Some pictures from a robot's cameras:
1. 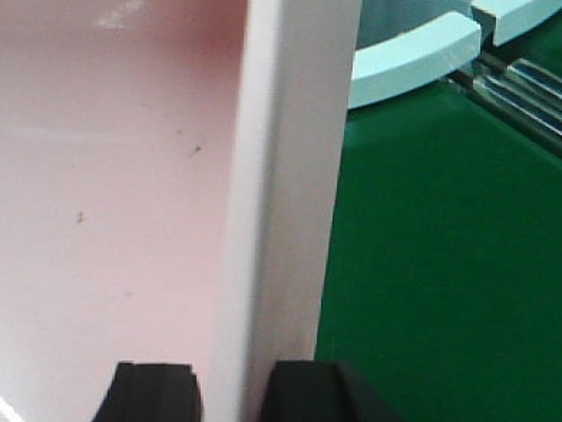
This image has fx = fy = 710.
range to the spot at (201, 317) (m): 0.203
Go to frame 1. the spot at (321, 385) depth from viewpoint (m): 0.100
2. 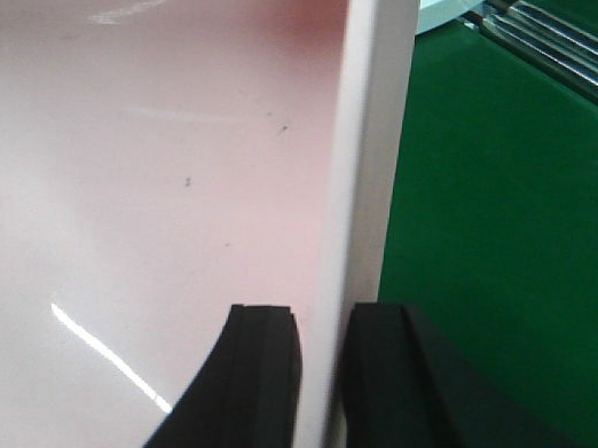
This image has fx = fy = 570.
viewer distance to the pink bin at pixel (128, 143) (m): 0.223
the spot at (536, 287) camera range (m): 0.420
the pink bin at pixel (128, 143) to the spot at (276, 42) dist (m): 0.069
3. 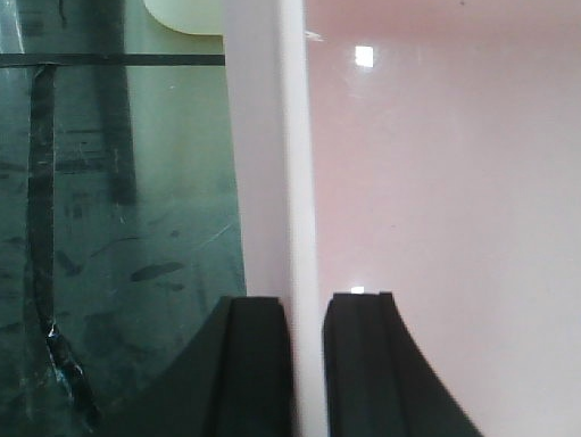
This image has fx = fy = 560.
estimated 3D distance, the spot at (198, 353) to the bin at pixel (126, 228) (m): 0.316
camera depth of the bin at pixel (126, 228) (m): 0.388
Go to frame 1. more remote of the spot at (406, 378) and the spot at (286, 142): spot at (406, 378)
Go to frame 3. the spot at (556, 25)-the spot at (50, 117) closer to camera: spot at (556, 25)
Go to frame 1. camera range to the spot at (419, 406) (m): 0.437
